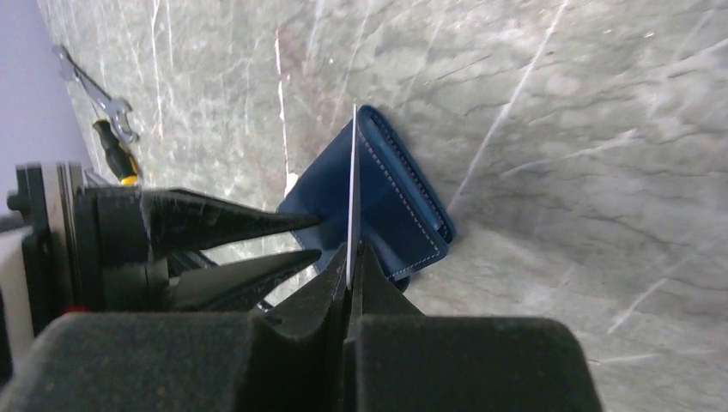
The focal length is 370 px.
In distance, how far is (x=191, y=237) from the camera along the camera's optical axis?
13.6 centimetres

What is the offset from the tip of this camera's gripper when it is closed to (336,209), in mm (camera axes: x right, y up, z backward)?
(-13, 16, -50)

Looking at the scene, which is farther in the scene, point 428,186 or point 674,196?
point 428,186

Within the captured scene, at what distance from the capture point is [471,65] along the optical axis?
141 mm

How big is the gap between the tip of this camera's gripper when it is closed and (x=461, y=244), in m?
0.05

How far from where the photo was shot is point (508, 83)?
13.5 cm

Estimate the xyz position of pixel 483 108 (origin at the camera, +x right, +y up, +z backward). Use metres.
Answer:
(0.044, 0.037, -0.144)

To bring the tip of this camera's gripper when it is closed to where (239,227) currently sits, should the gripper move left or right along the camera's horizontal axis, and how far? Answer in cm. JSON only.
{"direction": "left", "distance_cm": 5.1}

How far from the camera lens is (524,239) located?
0.15 m

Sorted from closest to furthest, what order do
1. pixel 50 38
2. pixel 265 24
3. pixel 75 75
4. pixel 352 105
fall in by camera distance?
pixel 352 105
pixel 265 24
pixel 75 75
pixel 50 38

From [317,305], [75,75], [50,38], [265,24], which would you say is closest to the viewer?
[317,305]

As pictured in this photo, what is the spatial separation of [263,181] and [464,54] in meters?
0.17

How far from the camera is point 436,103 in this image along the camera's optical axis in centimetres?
15.6

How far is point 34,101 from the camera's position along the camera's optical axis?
0.54 metres

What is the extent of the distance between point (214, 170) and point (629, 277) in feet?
0.96

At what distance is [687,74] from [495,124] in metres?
0.06

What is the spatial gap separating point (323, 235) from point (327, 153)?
4.8 cm

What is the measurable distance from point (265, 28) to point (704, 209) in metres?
0.21

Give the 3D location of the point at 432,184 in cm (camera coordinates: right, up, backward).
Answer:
(2.8, 0.9, -17.1)

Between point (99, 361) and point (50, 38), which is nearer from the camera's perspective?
point (99, 361)

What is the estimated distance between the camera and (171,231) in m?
0.13

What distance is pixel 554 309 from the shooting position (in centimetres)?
15.2

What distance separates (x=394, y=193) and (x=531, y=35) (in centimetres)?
8.1

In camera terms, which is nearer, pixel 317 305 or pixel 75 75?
pixel 317 305

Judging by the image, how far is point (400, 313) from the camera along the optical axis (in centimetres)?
7.9

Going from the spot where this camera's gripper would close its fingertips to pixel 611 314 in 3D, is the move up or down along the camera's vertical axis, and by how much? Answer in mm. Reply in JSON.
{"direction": "down", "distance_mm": 22}

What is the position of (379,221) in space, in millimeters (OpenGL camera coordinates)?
(4, -8, -179)
